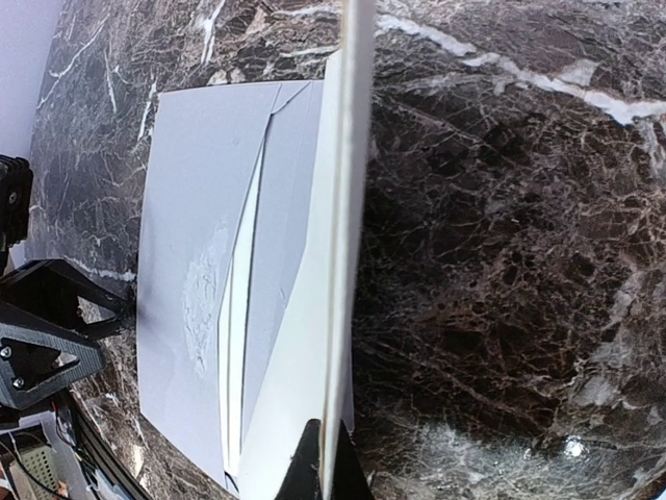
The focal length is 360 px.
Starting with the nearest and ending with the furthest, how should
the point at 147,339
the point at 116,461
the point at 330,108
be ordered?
the point at 330,108
the point at 147,339
the point at 116,461

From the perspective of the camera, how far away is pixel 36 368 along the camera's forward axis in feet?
0.541

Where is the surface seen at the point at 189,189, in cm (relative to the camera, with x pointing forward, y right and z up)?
(17.0, -6.7, 3.1)

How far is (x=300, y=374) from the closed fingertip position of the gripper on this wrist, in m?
0.042

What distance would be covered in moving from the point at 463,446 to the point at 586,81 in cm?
12.4

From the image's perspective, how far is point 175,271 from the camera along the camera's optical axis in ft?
0.590

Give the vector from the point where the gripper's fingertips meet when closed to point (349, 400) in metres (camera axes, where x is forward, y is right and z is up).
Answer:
(0.035, 0.010, -0.005)

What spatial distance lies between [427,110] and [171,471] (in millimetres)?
274

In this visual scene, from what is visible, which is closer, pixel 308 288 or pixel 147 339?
pixel 308 288

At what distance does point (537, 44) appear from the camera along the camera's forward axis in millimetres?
84

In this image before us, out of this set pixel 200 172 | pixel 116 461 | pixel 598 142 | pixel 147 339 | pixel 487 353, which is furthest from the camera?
pixel 116 461

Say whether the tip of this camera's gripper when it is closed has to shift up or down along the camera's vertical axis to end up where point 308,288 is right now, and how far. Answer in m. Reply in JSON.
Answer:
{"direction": "up", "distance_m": 0.038}

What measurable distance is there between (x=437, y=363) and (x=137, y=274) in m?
0.186

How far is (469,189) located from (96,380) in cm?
34.3

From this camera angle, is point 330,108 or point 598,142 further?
point 330,108

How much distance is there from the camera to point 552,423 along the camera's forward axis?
88 millimetres

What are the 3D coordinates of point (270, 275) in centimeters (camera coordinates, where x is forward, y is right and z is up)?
(14.2, -2.1, -1.0)

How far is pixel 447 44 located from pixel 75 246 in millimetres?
332

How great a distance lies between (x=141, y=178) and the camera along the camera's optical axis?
201 mm

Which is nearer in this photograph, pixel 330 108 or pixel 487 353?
pixel 487 353

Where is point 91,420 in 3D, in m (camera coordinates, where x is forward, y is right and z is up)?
(0.304, -0.255, -0.186)

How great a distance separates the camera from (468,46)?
96 millimetres

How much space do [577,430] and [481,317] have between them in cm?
5.1

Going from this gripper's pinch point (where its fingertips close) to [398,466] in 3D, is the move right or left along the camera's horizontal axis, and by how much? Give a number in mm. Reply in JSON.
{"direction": "right", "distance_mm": 28}

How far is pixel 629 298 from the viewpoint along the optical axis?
76 mm

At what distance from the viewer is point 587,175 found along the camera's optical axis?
81 mm

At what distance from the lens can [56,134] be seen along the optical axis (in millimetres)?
320
